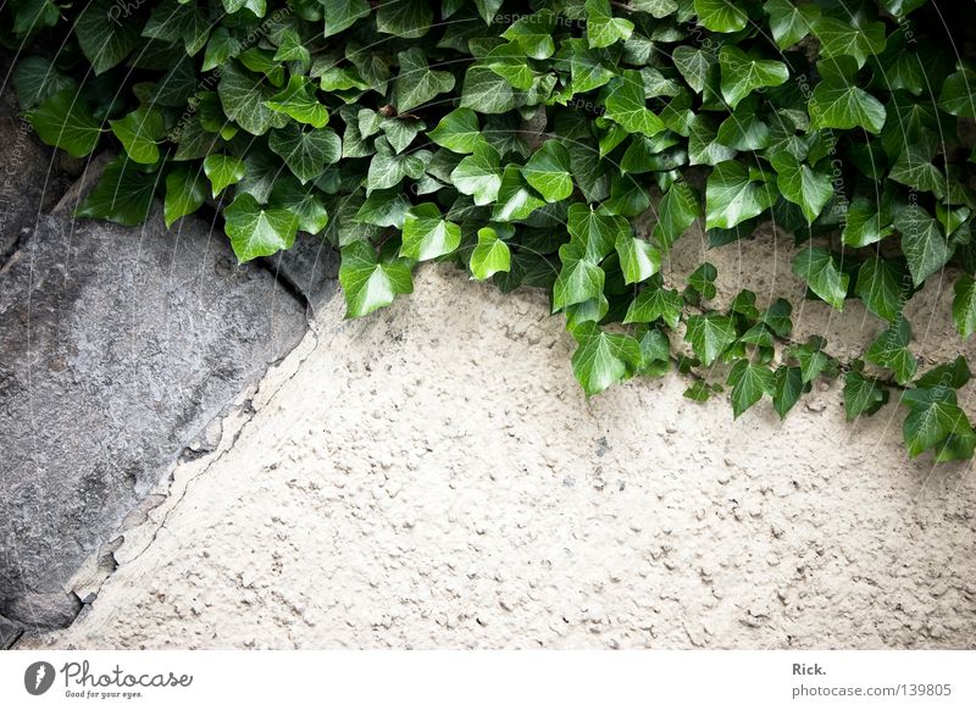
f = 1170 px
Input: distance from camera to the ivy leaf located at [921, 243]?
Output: 36.9 in.
